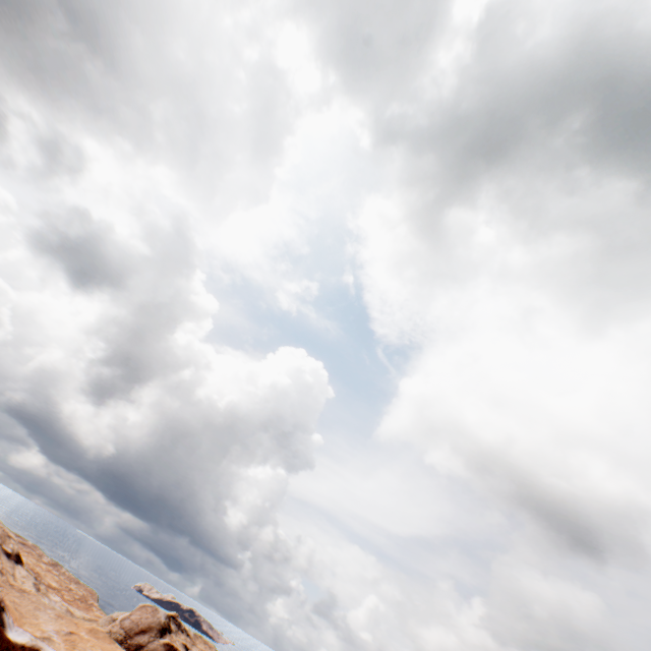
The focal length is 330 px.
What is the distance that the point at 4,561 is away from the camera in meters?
28.7

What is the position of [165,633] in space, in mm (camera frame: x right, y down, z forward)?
(-19042, 36572, 38688)

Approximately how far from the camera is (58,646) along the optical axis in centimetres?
2227

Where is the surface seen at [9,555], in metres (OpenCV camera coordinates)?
(-28.99, 21.15, 29.88)

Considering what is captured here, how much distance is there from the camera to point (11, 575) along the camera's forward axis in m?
28.5

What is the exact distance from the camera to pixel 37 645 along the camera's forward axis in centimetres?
1988

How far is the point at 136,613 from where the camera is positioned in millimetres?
40344

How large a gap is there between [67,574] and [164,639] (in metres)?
23.6

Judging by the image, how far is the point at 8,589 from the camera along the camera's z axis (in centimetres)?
2631

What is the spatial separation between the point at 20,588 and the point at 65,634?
8061 millimetres

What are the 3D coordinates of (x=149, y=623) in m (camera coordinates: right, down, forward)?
(-21.25, 35.82, 39.19)

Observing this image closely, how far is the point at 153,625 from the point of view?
38969 millimetres

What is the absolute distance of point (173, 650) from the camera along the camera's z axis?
36.4 metres

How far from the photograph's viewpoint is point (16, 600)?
83.4 ft
